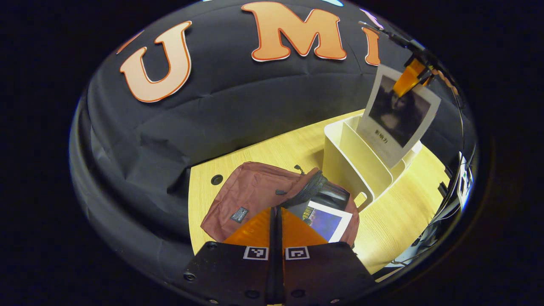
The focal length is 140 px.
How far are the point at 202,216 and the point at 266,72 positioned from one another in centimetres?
59.4

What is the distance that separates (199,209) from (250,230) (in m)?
0.441

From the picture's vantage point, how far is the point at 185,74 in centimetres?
25.8

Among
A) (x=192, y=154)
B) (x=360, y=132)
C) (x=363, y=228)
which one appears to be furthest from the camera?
(x=192, y=154)

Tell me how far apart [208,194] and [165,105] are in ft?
1.313

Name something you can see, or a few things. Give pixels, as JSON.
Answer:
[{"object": "blue-covered book", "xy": [328, 221]}]

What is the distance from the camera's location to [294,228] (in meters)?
0.096

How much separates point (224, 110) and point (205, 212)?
411mm

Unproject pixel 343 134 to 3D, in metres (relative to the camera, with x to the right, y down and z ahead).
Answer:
(0.230, -0.077, 0.381)

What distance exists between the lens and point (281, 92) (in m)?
0.435

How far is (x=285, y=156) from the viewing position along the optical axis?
0.551 m

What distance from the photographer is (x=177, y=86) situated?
276 mm

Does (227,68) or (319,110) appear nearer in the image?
(227,68)

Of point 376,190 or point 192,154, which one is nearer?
point 376,190

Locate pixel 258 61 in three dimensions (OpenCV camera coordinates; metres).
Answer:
(-0.036, -0.321, 0.309)

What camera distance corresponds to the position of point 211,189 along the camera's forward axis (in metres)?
0.484

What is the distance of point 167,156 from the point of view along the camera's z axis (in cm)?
45.6

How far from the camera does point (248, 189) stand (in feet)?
1.189
